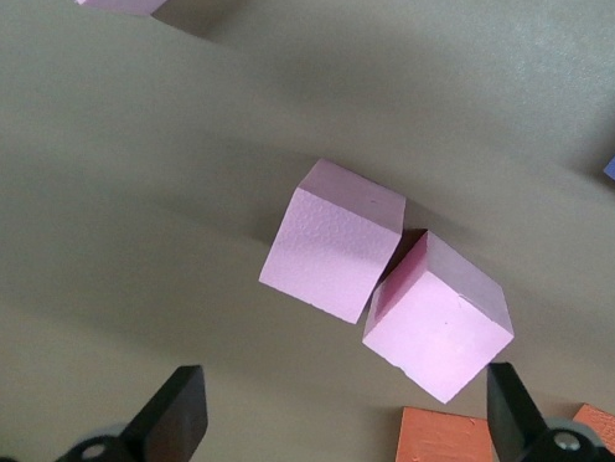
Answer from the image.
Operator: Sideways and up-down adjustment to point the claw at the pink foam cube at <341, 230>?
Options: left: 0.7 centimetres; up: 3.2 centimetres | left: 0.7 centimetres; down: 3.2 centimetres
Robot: left: 0.7 centimetres; up: 3.2 centimetres
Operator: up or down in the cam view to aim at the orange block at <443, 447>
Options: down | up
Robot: down
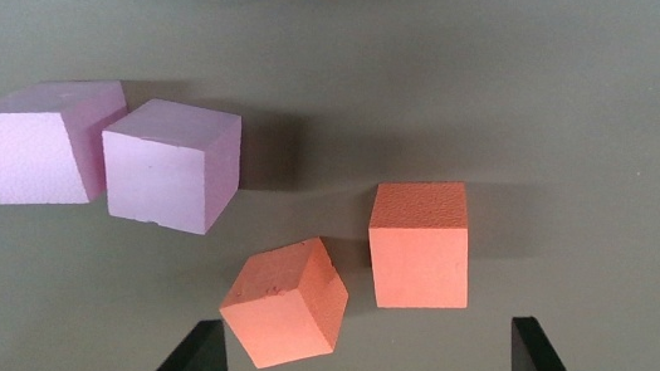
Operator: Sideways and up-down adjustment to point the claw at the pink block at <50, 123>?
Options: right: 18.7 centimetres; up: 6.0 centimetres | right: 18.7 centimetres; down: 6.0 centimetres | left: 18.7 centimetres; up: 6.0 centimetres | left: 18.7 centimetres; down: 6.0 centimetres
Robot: left: 18.7 centimetres; up: 6.0 centimetres
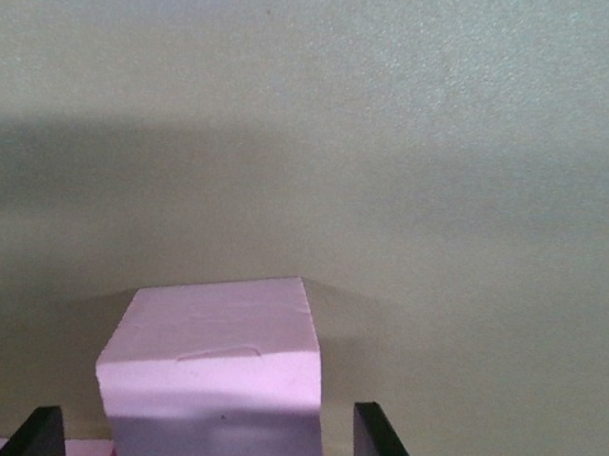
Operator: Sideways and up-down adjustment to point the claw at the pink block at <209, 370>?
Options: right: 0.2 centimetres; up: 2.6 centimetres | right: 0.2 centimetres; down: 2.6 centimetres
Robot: right: 0.2 centimetres; up: 2.6 centimetres
